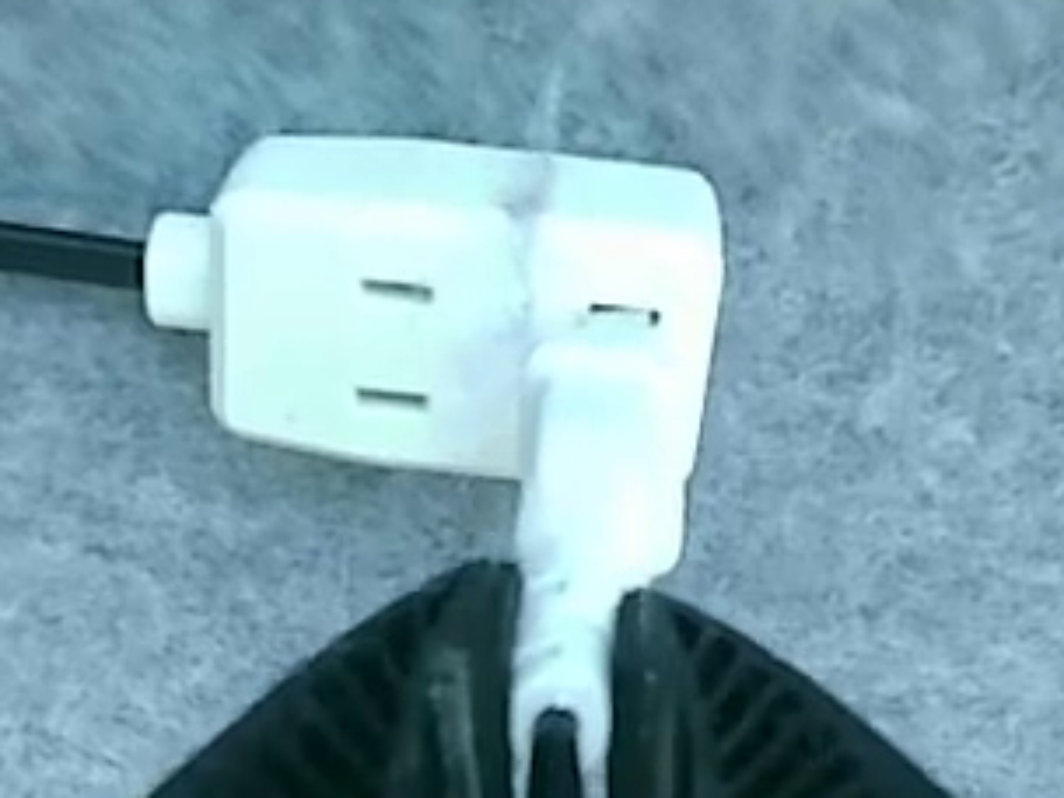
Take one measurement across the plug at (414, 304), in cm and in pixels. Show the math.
True size ≈ 5.8 cm
Edge pixels: (143, 277), (711, 334)
Size in pixels = √((711 - 143)² + (334 - 277)²) = 571 px
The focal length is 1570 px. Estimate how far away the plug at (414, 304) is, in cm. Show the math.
Depth = focal length · true size / size in pixels = 1570 · 5.8 / 571 = 15.9 cm
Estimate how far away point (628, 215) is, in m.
0.152
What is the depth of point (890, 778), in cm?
10.6
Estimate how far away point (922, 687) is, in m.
0.190
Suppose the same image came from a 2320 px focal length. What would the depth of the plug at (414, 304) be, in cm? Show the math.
Depth = focal length · true size / size in pixels = 2320 · 5.8 / 571 = 23.6 cm
